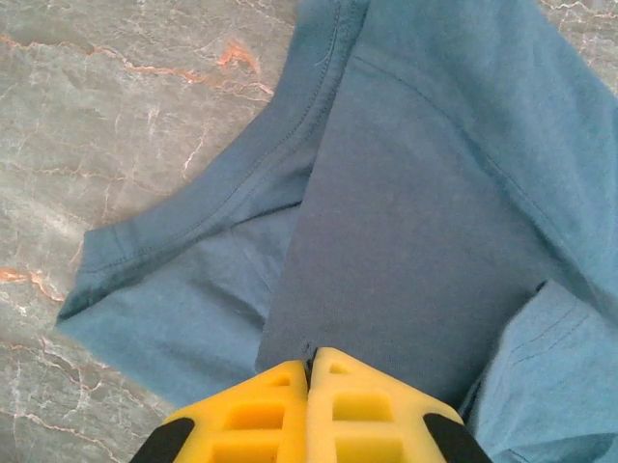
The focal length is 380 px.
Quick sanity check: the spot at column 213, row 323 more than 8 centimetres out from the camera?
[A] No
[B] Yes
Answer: B
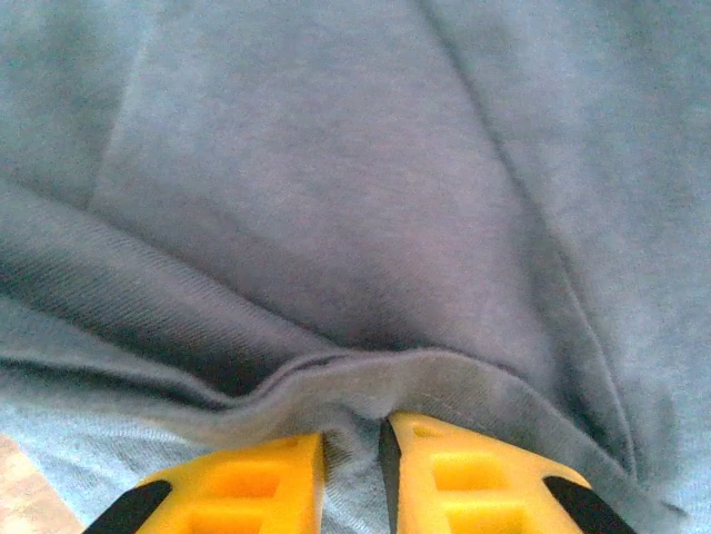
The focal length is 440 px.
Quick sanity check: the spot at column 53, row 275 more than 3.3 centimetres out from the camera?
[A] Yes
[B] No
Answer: A
